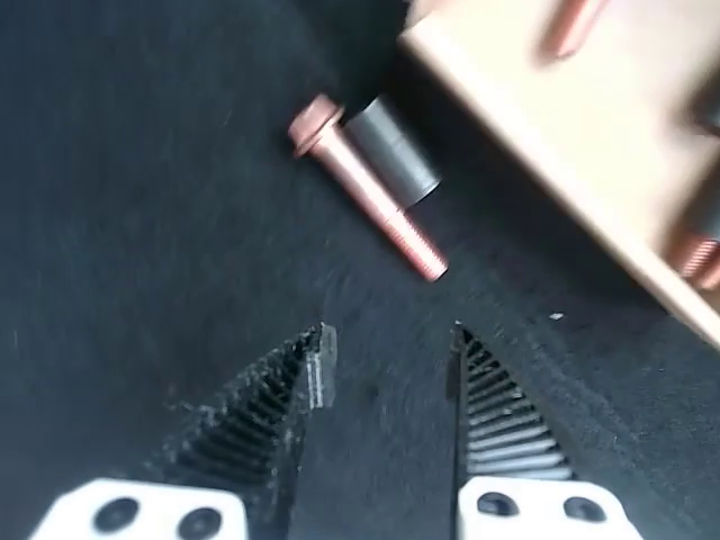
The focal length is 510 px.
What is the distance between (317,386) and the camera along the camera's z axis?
0.398 feet

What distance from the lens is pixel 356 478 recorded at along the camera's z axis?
234 mm

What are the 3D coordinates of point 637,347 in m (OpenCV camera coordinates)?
(0.118, 0.035, 0.215)

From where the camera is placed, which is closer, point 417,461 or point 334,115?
point 334,115

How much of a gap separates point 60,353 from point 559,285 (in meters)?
0.205

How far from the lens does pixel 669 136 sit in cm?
18.4

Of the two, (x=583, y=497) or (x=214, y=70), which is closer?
(x=583, y=497)

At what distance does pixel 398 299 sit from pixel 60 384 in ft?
0.477

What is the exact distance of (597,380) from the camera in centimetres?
22.0

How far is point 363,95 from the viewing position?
0.181 meters

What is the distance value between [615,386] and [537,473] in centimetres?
16.1

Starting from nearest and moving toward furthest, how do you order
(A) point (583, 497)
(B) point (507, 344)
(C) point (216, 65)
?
(A) point (583, 497)
(C) point (216, 65)
(B) point (507, 344)

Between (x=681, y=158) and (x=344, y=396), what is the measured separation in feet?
0.524

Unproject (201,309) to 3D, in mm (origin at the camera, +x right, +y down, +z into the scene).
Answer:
(-62, 19, 206)

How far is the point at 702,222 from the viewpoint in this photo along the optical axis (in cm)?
18.4

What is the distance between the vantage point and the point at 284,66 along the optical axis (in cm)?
17.7

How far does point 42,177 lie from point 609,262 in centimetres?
21.8

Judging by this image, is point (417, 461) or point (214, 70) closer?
point (214, 70)

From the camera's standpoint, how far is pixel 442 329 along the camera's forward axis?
21.1cm

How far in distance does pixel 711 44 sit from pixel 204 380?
0.746ft

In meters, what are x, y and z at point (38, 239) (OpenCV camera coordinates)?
(-0.120, -0.009, 0.195)

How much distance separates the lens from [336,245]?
19.9 centimetres

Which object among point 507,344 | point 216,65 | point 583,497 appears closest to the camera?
point 583,497
